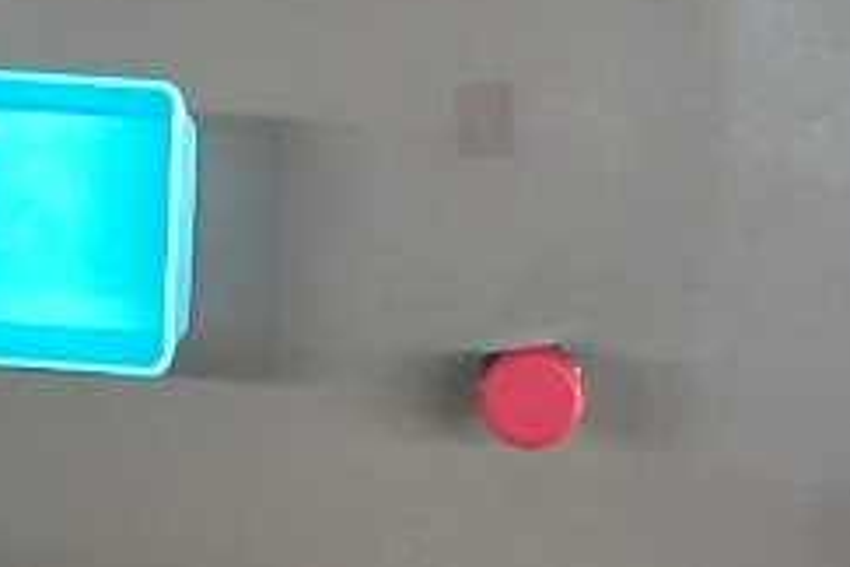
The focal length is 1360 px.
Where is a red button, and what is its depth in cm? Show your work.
Pixel: (533, 386)
Edges: (480, 399), (585, 399)
Apparent size = 585 - 480 = 105 px
Physical size ≈ 3.9 cm
Depth = focal length × physical size / apparent size = 1360 × 3.9 / 105 = 50.5 cm
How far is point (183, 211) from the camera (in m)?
0.512
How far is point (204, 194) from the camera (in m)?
0.567
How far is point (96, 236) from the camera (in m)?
0.568
